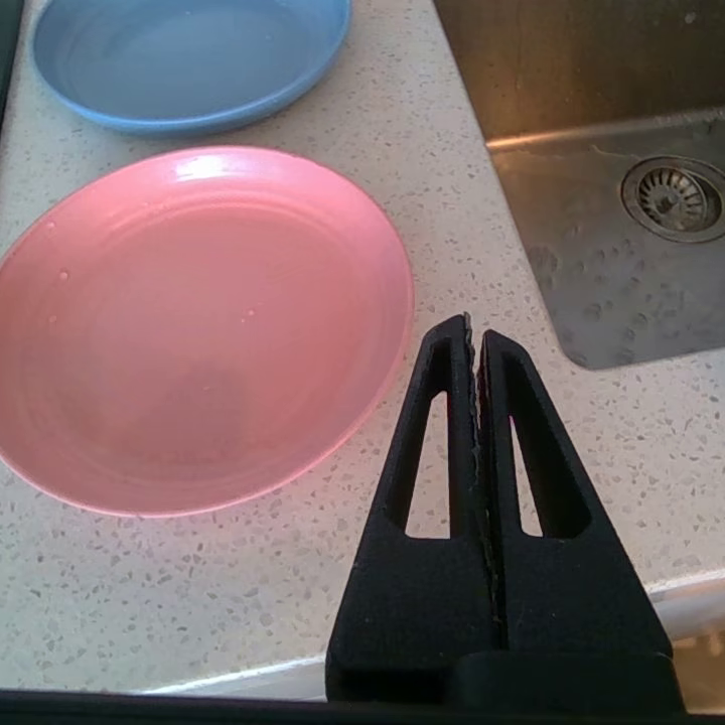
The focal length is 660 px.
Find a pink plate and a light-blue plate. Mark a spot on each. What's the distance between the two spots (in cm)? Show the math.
Pink plate: pixel (189, 328), depth ≈ 31.5 cm
Light-blue plate: pixel (163, 66), depth ≈ 42.3 cm
Offset in the image plane ≈ 18.5 cm
Depth offset = 42.3 − 31.5 = 10.8 cm
Distance = √(offset in the image plane² + depth offset²) = √(18.5² + 10.8²) = 21.4 cm
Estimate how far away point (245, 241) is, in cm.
33.8
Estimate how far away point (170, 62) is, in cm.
42.6
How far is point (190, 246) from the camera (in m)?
0.337
